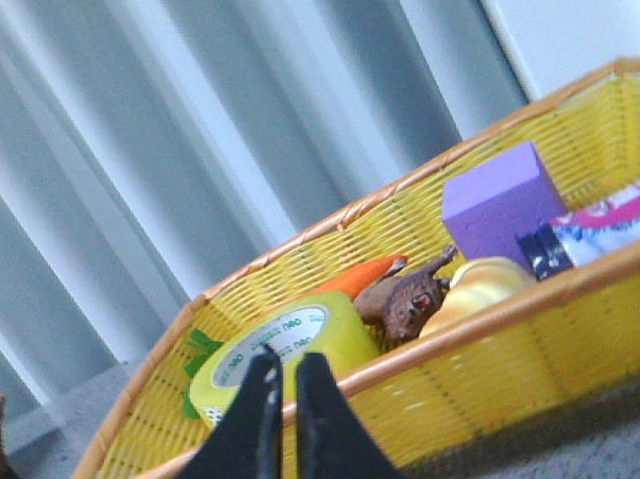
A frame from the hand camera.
The purple block at (x=495, y=202): how far in front of the fingers, along the direction the hand points, in cm? Digits only.
=> 22.9
Would the yellow basket at (x=589, y=327) remain out ahead of the end effector after it moves 7 centimeters forward?
=> Yes
Advance the TCP 10 centimeters along its approach direction: would it remain short of the tape at (x=289, y=333)?
=> Yes
Would lining up on the purple block at (x=495, y=202) mean heading right?
=> Yes
